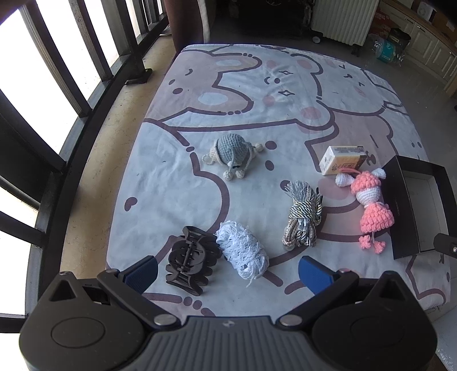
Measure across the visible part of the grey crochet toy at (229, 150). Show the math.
True size ≈ 6.5 cm
Endpoints: (216, 140), (248, 165)
Size in pixels = √((248 − 216)² + (165 − 140)²) = 41 px
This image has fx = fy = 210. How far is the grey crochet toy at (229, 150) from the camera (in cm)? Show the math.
Distance = focal length × true size / size in pixels = 210 × 6.5 / 41 = 33.3 cm
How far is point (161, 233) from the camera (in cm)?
31.5
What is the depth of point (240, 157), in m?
0.323
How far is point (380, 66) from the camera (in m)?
0.858
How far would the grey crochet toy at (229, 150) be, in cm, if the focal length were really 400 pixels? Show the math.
Distance = focal length × true size / size in pixels = 400 × 6.5 / 41 = 63.4 cm
